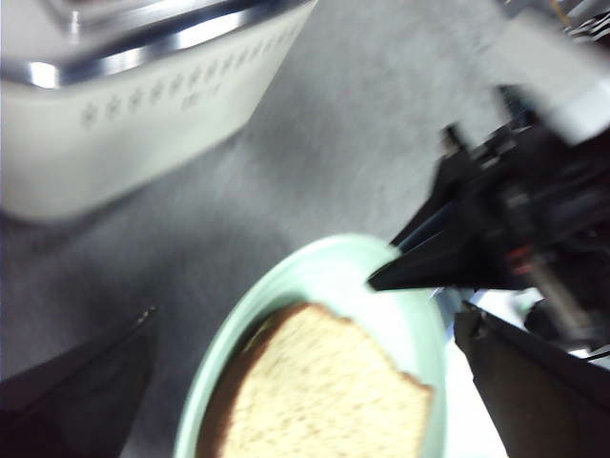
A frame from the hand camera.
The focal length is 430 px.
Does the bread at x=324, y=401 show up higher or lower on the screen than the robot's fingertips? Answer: In the camera image, the bread at x=324, y=401 appears lower than the robot's fingertips.
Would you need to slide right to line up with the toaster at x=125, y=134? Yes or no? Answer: No.
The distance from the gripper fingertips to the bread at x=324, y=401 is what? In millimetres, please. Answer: I estimate 75 mm.
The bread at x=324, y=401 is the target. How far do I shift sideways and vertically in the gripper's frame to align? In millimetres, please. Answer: To line the gripper up with the bread at x=324, y=401 in its own frame, it should move 5 mm to the right and 65 mm down.
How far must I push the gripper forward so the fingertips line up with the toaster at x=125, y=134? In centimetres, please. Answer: Looks like 15.8 cm.
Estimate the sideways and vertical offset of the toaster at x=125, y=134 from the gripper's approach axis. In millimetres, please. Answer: Go 116 mm to the left and 33 mm up.
